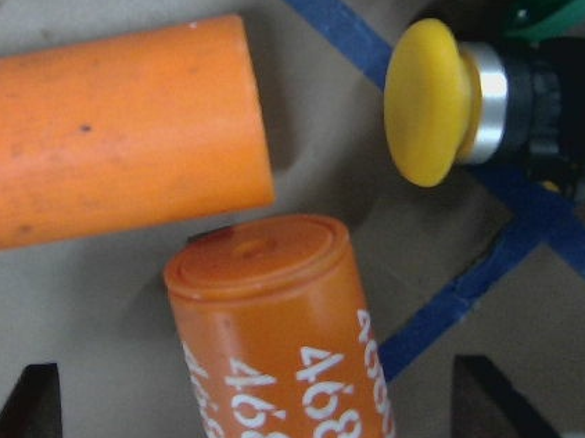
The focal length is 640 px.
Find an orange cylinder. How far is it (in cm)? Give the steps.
Location: (131, 130)
Opposite edges: (56, 48), (89, 233)
Size in the image = √((89 − 56)² + (233 − 48)²) = 188 px
Physical size ≈ 4.2 cm
Depth = focal length × physical size ÷ size in the image = 640 × 4.2 ÷ 188 = 14.3 cm
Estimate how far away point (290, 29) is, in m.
0.169
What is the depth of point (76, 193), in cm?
13.5
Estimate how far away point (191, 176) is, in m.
0.133
